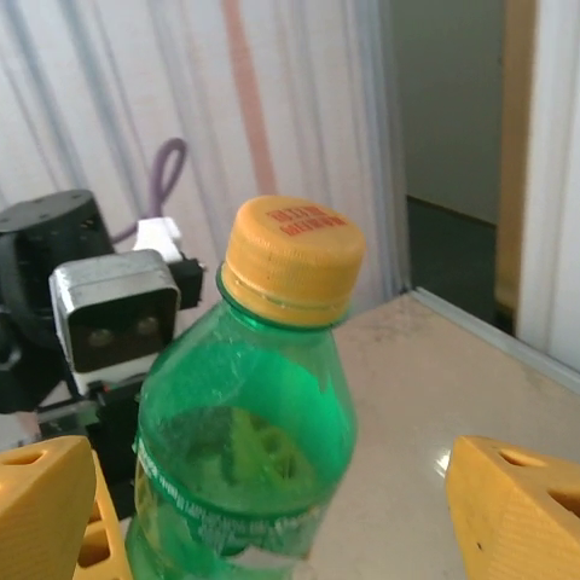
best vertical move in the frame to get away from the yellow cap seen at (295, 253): down
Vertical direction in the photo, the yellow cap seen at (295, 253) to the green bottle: down.
